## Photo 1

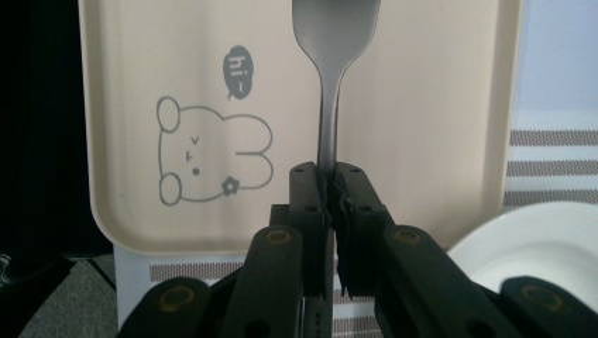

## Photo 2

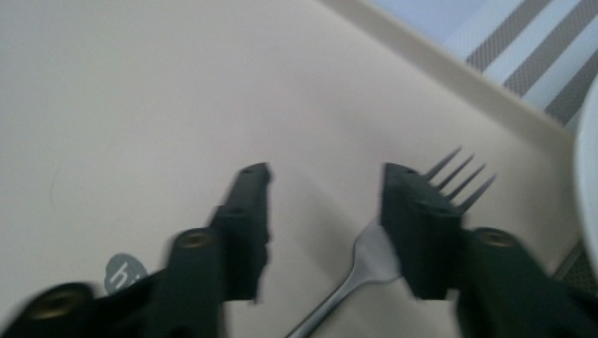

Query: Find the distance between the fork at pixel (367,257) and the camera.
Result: 0.130 metres
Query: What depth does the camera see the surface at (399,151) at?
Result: 0.147 metres
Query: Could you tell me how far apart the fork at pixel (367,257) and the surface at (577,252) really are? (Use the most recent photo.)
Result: 0.084 metres
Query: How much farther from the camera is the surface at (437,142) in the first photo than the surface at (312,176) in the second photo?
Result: 0.067 metres
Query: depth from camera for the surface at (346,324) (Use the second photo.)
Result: 0.121 metres
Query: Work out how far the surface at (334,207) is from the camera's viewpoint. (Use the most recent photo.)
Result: 0.140 metres
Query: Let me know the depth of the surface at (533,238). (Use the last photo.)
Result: 0.126 metres
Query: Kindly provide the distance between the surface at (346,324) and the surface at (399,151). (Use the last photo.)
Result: 0.080 metres
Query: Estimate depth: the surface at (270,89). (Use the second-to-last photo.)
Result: 0.196 metres
